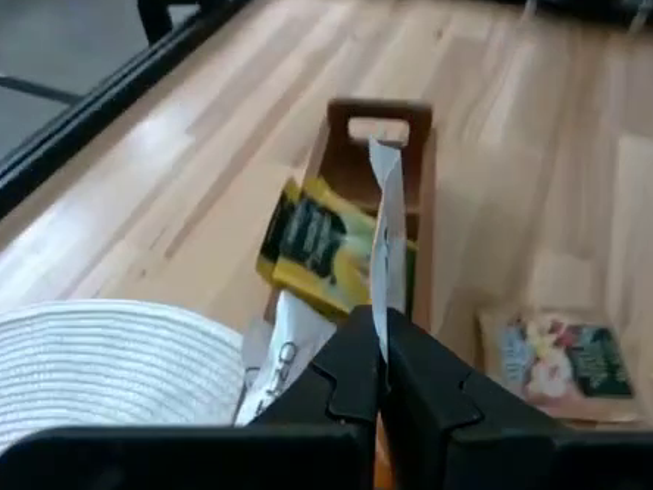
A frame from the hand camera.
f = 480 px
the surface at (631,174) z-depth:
0.347 m
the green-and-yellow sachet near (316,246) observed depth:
0.230 m
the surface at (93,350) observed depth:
0.277 m
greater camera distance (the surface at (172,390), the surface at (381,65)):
the surface at (381,65)
